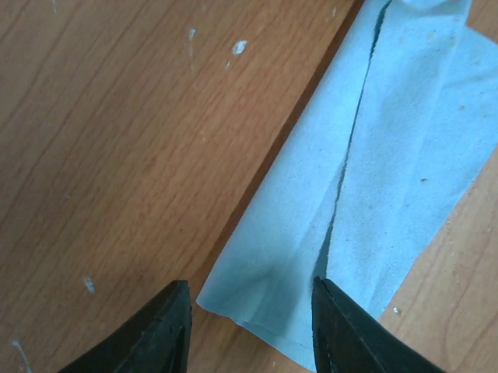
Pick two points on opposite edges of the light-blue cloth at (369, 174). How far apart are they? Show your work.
Physical size ≈ 6.4 cm
Opposite edges: (293, 130), (446, 218)
Size in the image = √((446 - 293)² + (218 - 130)²) = 177 px
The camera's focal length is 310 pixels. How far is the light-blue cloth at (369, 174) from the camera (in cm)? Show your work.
Depth = focal length · physical size / size in the image = 310 · 6.4 / 177 = 11.2 cm
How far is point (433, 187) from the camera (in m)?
0.110
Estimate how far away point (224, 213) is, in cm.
11.1
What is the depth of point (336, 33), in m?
0.111
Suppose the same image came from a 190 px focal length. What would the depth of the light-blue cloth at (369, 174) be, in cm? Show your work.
Depth = focal length · physical size / size in the image = 190 · 6.4 / 177 = 6.9 cm
